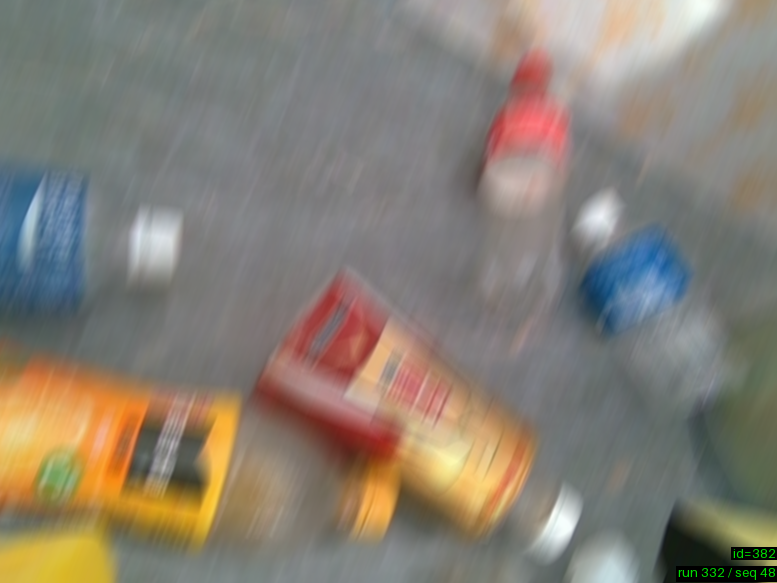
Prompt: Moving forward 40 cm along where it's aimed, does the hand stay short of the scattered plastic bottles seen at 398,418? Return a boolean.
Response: false

